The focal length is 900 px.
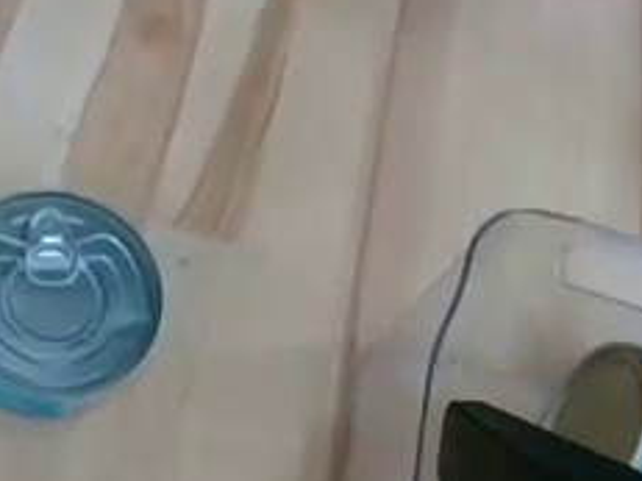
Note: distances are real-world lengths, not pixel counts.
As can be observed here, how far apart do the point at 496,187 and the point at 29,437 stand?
0.264 metres

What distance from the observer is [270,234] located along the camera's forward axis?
416 millimetres

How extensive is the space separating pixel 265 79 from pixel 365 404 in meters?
0.166

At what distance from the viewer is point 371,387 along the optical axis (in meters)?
0.403

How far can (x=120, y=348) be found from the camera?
335 mm

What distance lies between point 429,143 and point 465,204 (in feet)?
0.118

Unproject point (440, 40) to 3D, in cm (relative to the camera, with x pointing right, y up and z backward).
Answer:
(5.9, 10.5, -50.9)

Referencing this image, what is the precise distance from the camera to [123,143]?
40.7 cm

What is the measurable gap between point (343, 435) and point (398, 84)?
18.9cm

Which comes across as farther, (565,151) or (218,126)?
(565,151)

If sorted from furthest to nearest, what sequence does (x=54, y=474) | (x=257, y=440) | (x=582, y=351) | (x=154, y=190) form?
(x=582, y=351) > (x=154, y=190) > (x=257, y=440) > (x=54, y=474)

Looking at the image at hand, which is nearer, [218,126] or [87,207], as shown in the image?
[87,207]

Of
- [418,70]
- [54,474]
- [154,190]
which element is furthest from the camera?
[418,70]

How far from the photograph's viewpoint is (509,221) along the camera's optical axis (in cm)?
33.1

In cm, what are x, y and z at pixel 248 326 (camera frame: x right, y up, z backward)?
(-3.2, -3.7, -39.2)

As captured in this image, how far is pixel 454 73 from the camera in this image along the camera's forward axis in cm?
50.2

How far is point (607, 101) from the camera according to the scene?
0.534 metres

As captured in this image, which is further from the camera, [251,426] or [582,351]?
[582,351]

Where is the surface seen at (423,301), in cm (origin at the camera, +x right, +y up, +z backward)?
(4.5, -2.9, -43.5)

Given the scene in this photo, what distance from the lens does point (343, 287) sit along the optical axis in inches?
16.51

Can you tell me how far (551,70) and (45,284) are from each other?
31.6 centimetres

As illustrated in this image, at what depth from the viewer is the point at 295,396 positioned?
1.269ft

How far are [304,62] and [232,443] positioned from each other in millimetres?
200
